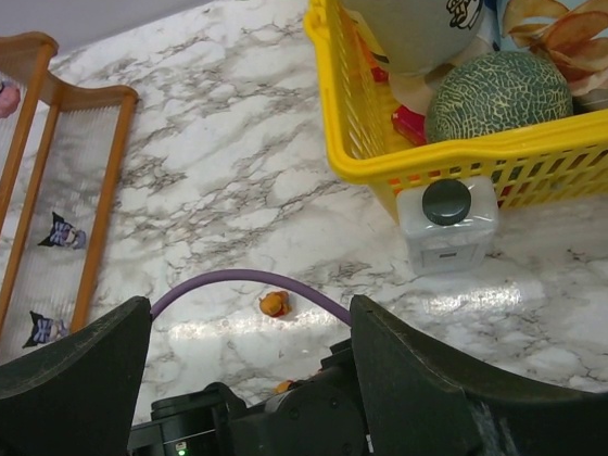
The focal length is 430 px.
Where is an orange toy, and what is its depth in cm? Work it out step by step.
Position in the image: (274, 305)
Endpoints: (259, 308), (288, 301)
Apparent span = sqrt((288 - 259)^2 + (308 - 301)^2) = 30 px
Real span: about 3.7 cm
Depth = focal length * real span / apparent span = 430 * 3.7 / 30 = 53.0 cm
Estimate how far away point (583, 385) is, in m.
0.410
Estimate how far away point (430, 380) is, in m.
0.075
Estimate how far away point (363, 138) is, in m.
0.395
